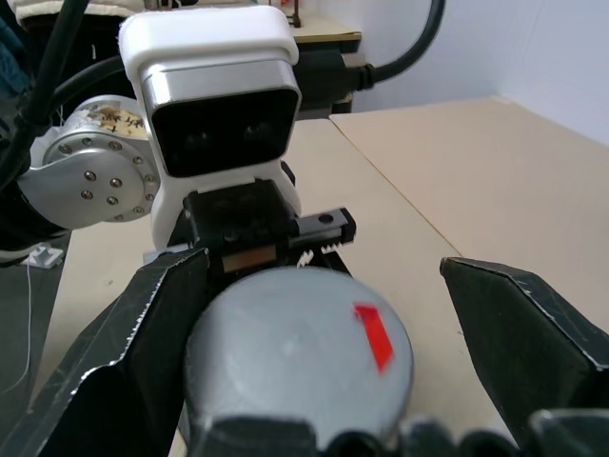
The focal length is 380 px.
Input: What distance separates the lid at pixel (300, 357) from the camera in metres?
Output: 0.073 meters
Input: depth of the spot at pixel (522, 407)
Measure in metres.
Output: 0.070 meters
